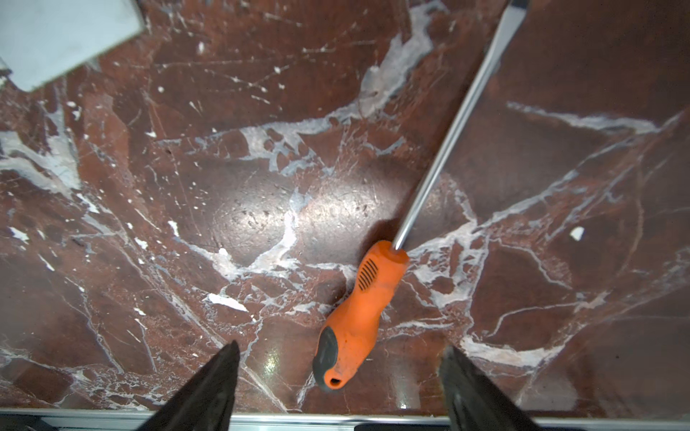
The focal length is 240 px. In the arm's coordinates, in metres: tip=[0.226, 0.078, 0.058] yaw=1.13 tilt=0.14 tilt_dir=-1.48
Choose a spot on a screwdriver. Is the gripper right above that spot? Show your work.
Screwdriver: at (358, 309)
Spot straight below the gripper: (344, 261)
Gap right in the image ≈ 0.010 m
Gap up in the image ≈ -0.013 m
Image right, in the arm's axes = (cos(yaw), sin(yaw)) = (cos(1.13), sin(1.13)) = (0.427, 0.904)
Image up, in the arm's axes = (-sin(yaw), cos(yaw)) = (-0.904, 0.427)
Move = gap right · image right + gap up · image up = 0.010 · (0.427, 0.904) + (-0.013) · (-0.904, 0.427) = (0.016, 0.003) m
Target = tip + move = (0.226, 0.078) + (0.016, 0.003) = (0.242, 0.081) m
Distance to move = √(0.016² + 0.003²) = 0.016 m
Lined up (within 0.02 m)? 0.016 < 0.02, so yes
